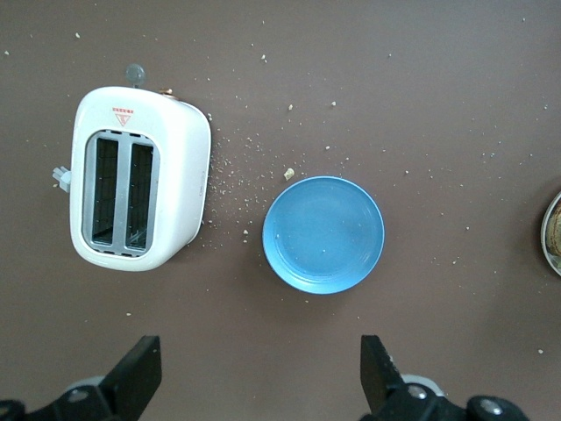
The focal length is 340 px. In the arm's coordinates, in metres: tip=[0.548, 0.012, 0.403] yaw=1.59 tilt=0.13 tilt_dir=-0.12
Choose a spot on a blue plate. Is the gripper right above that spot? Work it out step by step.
Blue plate: at (324, 224)
Where the gripper would land: (281, 201)
Gap right in the image ≈ 0.071 m
Gap up in the image ≈ -0.042 m
Image right, in the arm's axes = (cos(yaw), sin(yaw)) = (cos(1.59), sin(1.59)) = (-0.019, 1.000)
Image up, in the arm's axes = (-sin(yaw), cos(yaw)) = (-1.000, -0.019)
Move = gap right · image right + gap up · image up = 0.071 · (-0.019, 1.000) + (-0.042) · (-1.000, -0.019) = (0.041, 0.072) m
Target = tip + move = (0.548, 0.012) + (0.041, 0.072) = (0.589, 0.084) m
Distance to move = √(0.041² + 0.072²) = 0.083 m
Lined up (within 0.02 m)? 0.083 ≥ 0.02, so no
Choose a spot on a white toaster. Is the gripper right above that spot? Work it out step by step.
White toaster: at (141, 142)
Where the gripper would land: (281, 201)
Gap right in the image ≈ -0.156 m
Gap up in the image ≈ 0.097 m
Image right, in the arm's axes = (cos(yaw), sin(yaw)) = (cos(1.59), sin(1.59)) = (-0.019, 1.000)
Image up, in the arm's axes = (-sin(yaw), cos(yaw)) = (-1.000, -0.019)
Move = gap right · image right + gap up · image up = -0.156 · (-0.019, 1.000) + 0.097 · (-1.000, -0.019) = (-0.094, -0.158) m
Target = tip + move = (0.548, 0.012) + (-0.094, -0.158) = (0.454, -0.146) m
Distance to move = √((-0.094)² + (-0.158)²) = 0.184 m
Lined up (within 0.02 m)? 0.184 ≥ 0.02, so no
